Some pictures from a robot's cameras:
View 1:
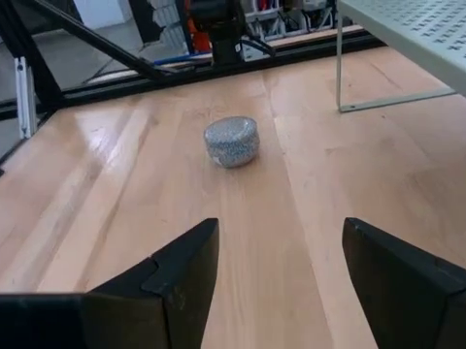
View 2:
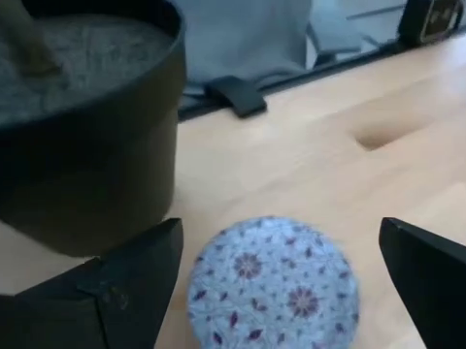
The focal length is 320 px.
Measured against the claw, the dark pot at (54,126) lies left.
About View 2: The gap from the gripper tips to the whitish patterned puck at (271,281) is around one inch.
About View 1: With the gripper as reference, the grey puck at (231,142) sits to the left.
